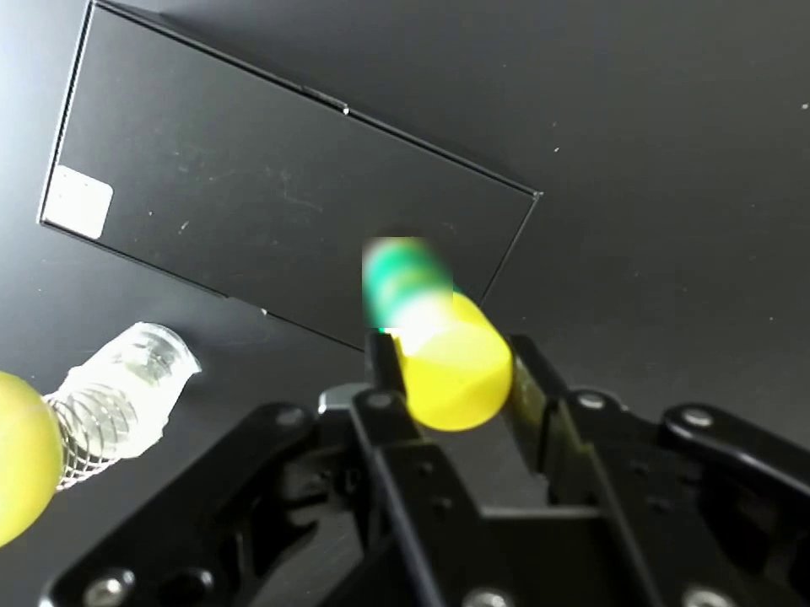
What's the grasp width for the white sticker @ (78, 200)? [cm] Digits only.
2.7
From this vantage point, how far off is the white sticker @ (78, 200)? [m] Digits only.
0.274
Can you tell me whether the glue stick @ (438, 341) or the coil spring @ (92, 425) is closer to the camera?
glue stick
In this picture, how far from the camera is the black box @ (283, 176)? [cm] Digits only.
26.4
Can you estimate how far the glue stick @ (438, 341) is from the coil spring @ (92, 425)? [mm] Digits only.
195
